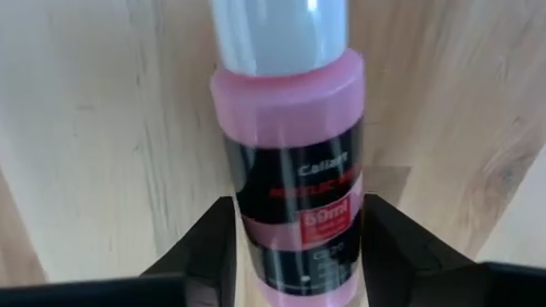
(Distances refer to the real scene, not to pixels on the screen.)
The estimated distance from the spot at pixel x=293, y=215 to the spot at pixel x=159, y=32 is 6 cm.
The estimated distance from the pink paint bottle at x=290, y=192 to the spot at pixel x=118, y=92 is 6 cm.
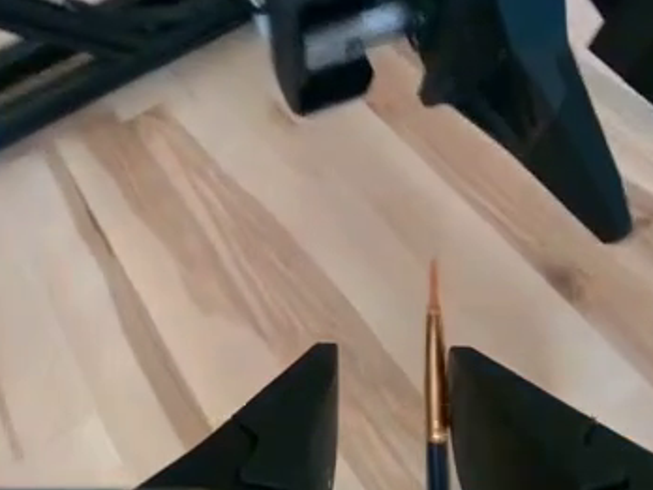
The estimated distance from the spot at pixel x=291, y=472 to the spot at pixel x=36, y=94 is 40 cm.
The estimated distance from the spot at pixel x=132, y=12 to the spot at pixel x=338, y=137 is 16 cm.
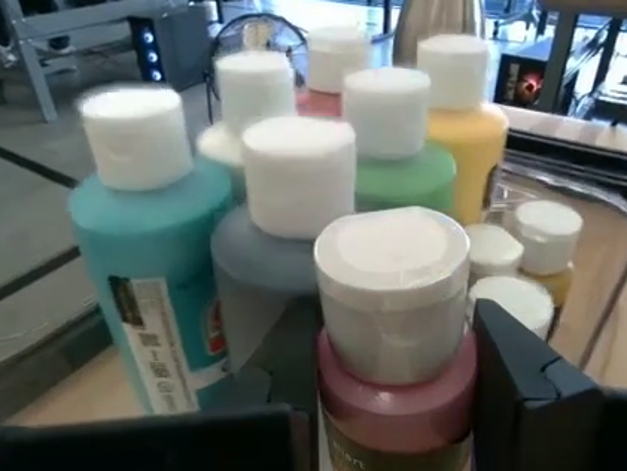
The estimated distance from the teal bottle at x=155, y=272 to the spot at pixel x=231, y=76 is 7 cm.
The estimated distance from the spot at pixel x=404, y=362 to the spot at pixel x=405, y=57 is 26 cm.
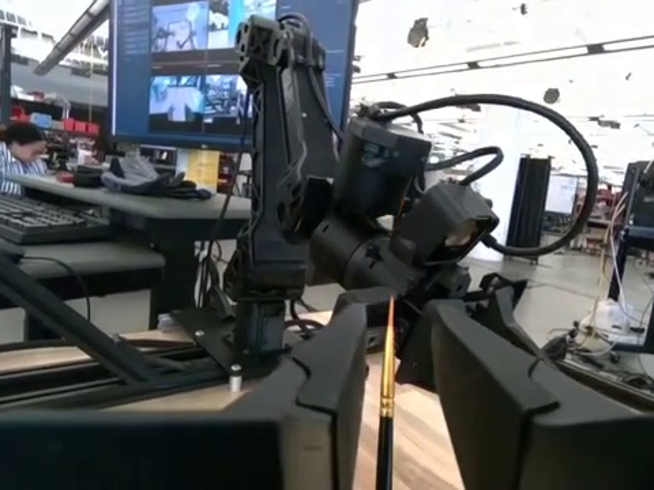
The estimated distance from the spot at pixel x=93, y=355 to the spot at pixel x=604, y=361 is 346 cm.
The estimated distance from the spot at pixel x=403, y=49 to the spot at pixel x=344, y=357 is 559 cm.
